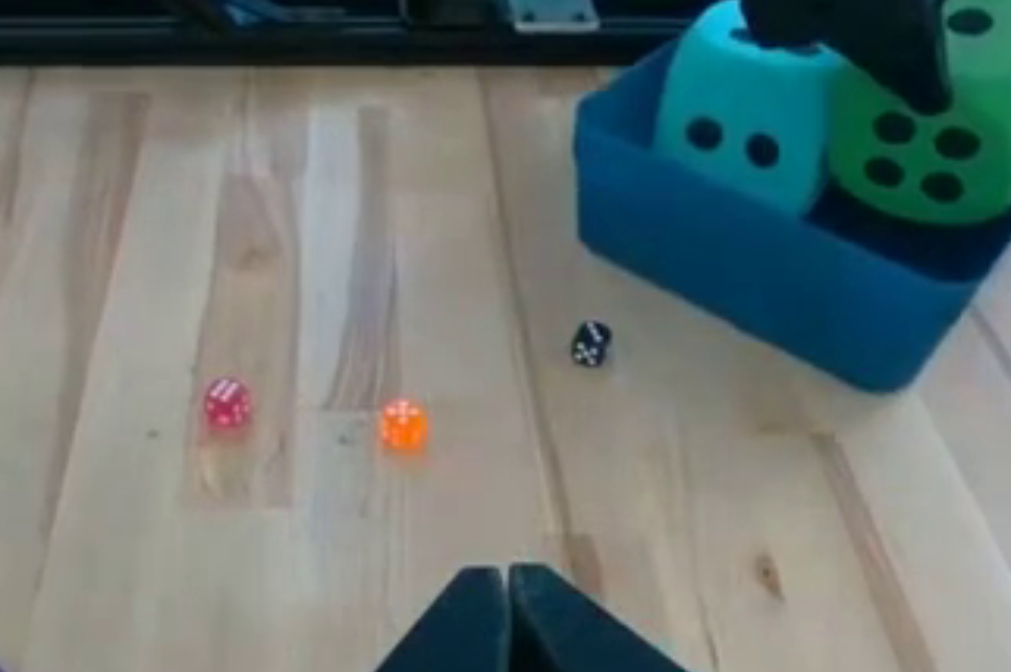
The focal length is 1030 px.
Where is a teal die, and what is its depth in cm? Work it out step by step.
Pixel: (739, 105)
Opposite edges: (674, 64), (828, 141)
Size in the image = sqrt((828 - 674)^2 + (141 - 64)^2) = 172 px
Real size ≈ 7.7 cm
Depth = focal length * real size / size in the image = 1030 * 7.7 / 172 = 46.1 cm
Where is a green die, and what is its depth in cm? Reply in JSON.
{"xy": [937, 146], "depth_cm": 42.1}
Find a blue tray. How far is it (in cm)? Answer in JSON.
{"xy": [811, 287], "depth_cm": 42.1}
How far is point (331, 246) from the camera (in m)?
0.487
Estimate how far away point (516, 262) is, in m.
0.484
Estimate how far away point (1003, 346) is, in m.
0.455
